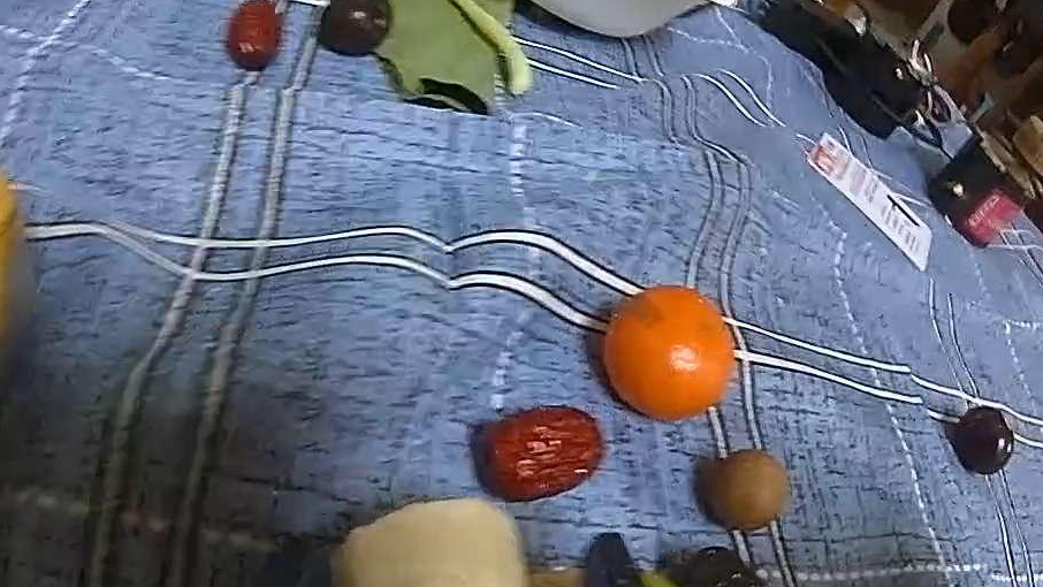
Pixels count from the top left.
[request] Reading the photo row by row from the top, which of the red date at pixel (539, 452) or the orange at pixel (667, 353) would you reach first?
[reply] the orange
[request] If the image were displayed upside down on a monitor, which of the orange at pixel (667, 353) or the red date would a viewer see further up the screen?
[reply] the red date
